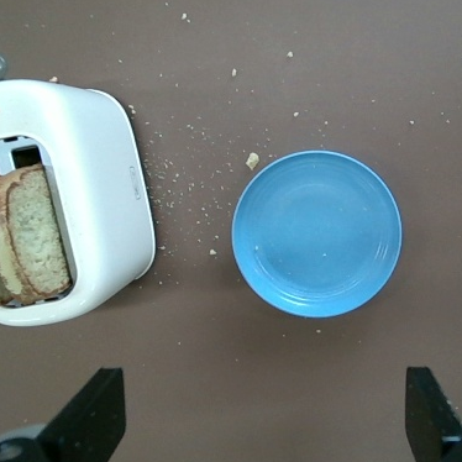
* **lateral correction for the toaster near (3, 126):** 25 cm to the left
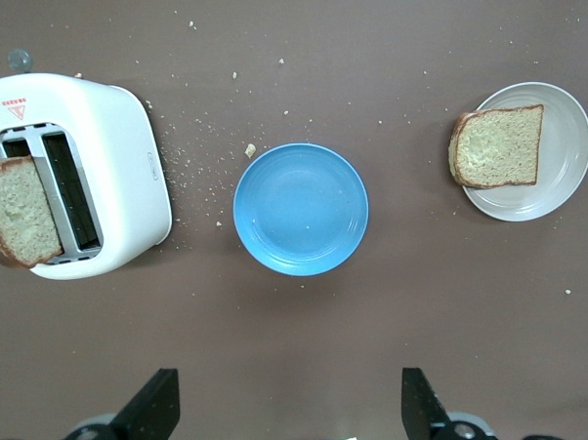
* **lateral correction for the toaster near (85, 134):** 23 cm to the left
